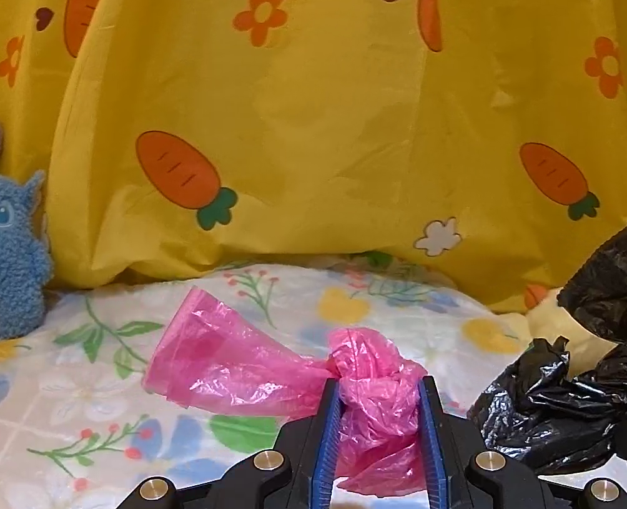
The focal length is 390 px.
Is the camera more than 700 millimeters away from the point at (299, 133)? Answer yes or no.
No.
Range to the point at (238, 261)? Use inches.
20.5 inches.
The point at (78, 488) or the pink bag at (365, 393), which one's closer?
The pink bag at (365, 393).
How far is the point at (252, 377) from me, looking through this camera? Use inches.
4.5 inches.
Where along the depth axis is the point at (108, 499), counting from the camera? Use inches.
7.7 inches.
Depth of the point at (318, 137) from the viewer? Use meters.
0.423 meters.
